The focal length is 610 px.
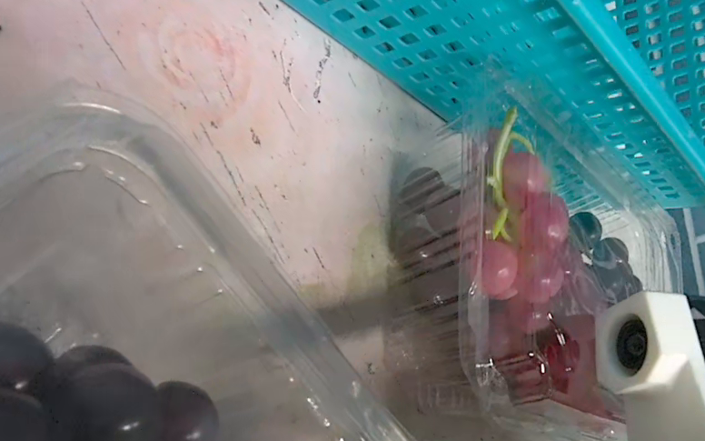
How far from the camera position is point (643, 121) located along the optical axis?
0.808ft

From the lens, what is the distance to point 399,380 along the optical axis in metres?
0.245

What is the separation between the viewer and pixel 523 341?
20.4cm

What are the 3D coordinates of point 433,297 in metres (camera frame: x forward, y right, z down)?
(0.249, 0.034, 0.031)

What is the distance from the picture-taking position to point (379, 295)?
9.82 inches

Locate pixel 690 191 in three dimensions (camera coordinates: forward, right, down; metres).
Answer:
(0.300, 0.176, -0.015)

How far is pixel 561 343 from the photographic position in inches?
8.39

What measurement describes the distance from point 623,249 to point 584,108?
6.3 cm

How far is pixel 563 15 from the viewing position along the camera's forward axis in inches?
7.94

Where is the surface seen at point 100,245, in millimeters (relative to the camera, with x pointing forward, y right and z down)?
(186, -66, 9)

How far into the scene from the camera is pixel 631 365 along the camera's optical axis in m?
0.186

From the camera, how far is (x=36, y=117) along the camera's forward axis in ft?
0.610

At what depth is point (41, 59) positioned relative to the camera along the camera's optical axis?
0.630 feet

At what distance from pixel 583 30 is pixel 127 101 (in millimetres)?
139
